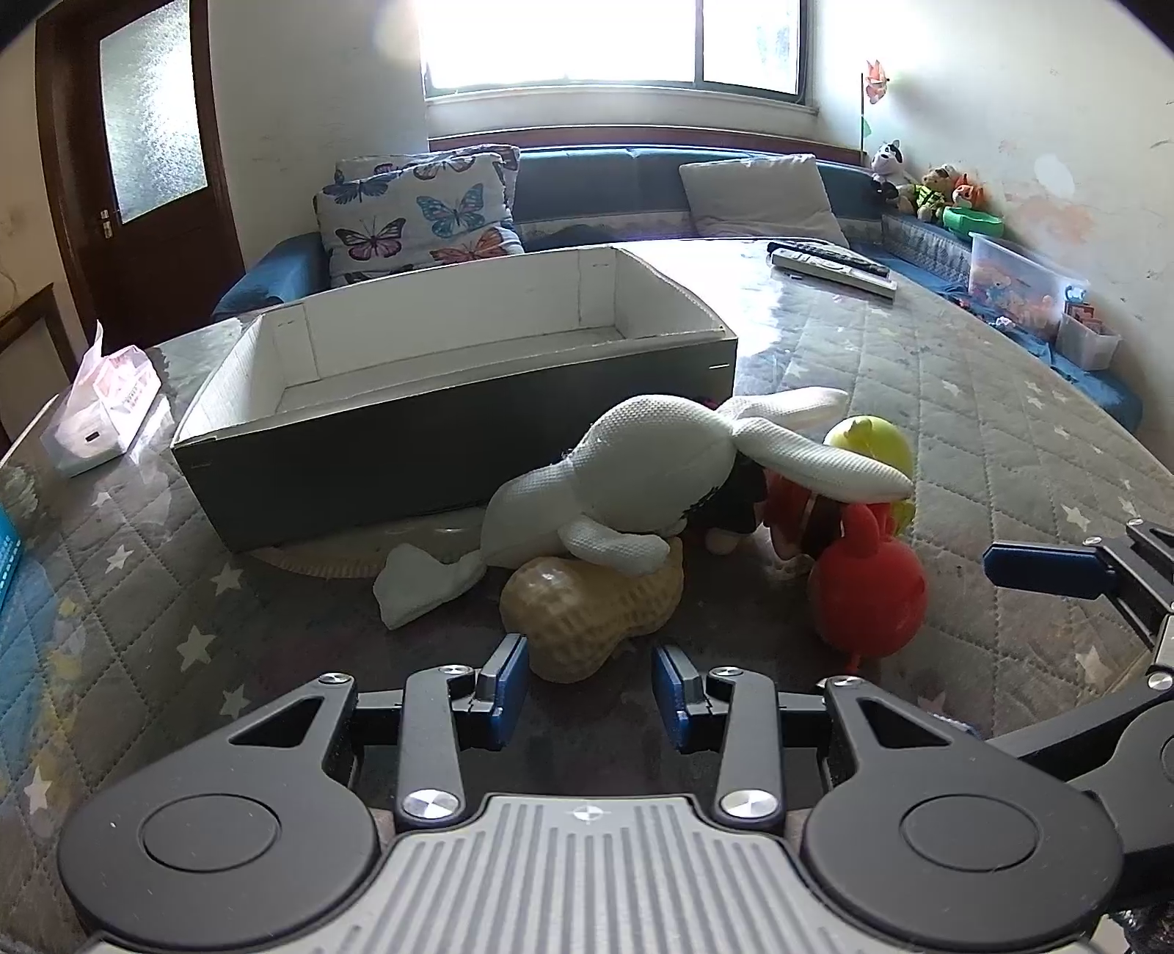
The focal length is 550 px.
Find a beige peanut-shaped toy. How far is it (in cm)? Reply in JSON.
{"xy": [572, 607], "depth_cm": 17.3}
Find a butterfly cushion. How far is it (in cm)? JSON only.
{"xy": [401, 220], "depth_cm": 138.6}
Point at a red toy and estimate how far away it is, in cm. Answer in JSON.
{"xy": [866, 588], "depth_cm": 17.2}
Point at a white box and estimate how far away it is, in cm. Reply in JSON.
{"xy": [401, 395], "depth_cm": 21.4}
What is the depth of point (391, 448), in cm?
22.9
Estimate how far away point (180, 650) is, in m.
0.20
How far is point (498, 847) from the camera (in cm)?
5.6
